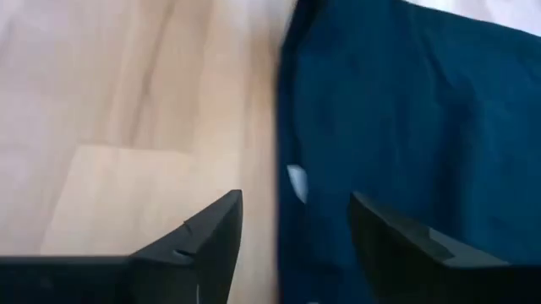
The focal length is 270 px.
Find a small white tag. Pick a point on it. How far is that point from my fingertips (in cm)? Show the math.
Where the fingertips would meet: at (298, 200), depth ≈ 10.9 cm
Small white tag: at (295, 182), depth ≈ 12.9 cm
Ahead = object depth - fingertip depth = 12.9 - 10.9 = 2.0 cm
Right of the fingertips ≈ 0.0 cm
Down from the fingertips ≈ -0.5 cm
Distance = √(ahead² + right² + down²) = √(2.0² + 0.0² + (-0.5)²) = 2.1 cm
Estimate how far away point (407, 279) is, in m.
0.068
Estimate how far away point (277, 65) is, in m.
0.165
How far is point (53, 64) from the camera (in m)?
0.126
